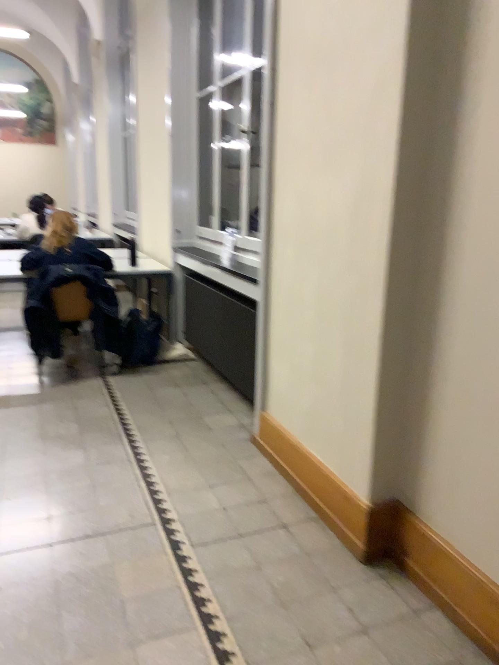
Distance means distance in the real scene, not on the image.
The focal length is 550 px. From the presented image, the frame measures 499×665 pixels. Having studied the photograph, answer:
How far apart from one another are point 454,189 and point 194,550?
157 centimetres

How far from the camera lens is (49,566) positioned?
198cm

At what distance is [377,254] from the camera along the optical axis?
191 centimetres

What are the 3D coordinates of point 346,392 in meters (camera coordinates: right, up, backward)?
(0.37, -0.26, -2.12)

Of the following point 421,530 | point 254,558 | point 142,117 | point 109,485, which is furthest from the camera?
point 142,117

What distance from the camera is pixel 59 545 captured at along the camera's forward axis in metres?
2.10

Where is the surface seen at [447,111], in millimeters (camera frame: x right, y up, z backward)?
(612, 659, -1700)

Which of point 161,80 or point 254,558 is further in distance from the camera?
point 161,80

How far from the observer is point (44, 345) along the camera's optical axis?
3.87 meters

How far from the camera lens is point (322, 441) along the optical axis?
91.6 inches

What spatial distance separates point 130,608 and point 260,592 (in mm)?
435

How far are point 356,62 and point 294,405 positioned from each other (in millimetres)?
1440

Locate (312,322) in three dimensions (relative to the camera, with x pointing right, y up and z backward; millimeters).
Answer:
(268, 13, -2334)

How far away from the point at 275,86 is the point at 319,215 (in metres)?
0.73

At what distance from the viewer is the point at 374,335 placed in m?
1.98

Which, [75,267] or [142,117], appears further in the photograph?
[142,117]

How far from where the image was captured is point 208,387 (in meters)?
3.87

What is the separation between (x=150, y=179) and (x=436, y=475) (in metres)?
3.74

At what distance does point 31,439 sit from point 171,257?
1970 millimetres

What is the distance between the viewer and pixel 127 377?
4066mm

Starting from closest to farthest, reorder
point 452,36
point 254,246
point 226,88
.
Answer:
point 452,36
point 254,246
point 226,88

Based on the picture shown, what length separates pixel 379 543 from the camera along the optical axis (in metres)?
2.09

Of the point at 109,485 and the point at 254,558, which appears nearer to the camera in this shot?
the point at 254,558
